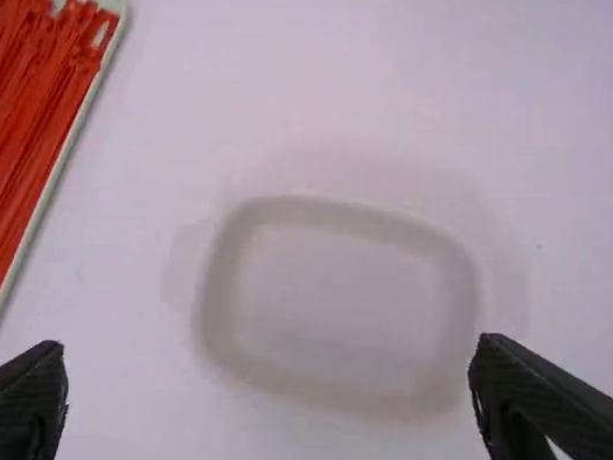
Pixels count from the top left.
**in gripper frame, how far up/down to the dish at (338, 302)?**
145 mm down

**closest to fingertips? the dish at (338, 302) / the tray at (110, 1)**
the dish

